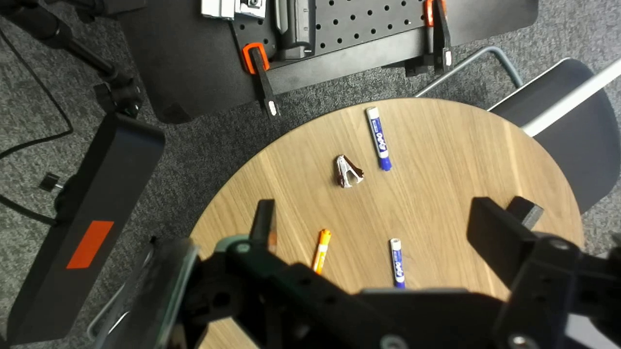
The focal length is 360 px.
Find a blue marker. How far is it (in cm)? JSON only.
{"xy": [371, 110], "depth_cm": 62.9}
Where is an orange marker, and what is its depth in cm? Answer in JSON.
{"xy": [324, 239], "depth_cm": 67.3}
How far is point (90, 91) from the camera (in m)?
1.22
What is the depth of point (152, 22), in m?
0.47
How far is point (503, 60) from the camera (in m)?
1.32
